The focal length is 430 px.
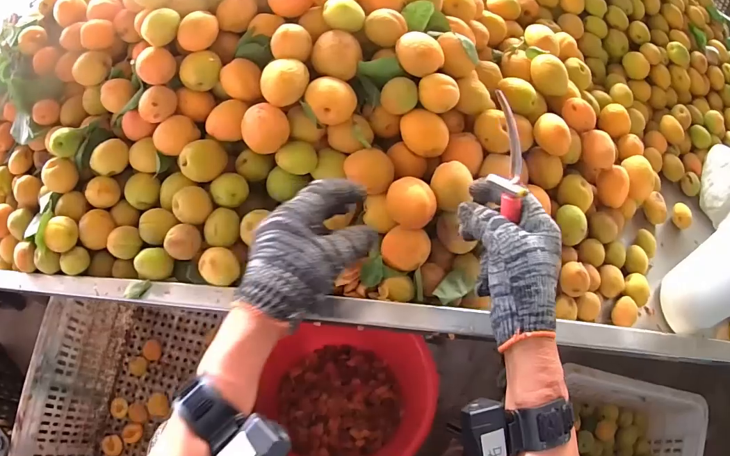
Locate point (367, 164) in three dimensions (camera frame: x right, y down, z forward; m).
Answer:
(0.005, -0.066, 0.447)

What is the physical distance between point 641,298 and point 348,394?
0.519 meters

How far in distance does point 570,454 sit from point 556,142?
0.319 metres

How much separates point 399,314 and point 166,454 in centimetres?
35.4

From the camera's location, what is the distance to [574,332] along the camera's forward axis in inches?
16.65

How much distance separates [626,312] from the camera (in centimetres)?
46.4

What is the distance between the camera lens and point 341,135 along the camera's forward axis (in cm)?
45.4

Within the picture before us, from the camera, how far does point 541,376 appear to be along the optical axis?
0.999ft

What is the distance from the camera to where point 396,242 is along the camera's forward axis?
436 mm

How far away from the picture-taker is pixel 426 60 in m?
0.417

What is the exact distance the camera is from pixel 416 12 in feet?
1.424

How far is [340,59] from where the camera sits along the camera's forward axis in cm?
42.1

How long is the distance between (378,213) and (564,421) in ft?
0.883

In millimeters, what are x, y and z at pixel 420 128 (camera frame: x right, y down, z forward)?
(60, -104, 435)

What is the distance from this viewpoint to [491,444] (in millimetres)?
295

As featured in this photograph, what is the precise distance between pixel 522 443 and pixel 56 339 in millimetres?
744

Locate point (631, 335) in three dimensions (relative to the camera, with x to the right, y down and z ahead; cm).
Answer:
(35.5, 11.1, 46.7)

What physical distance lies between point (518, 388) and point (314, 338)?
57.7cm
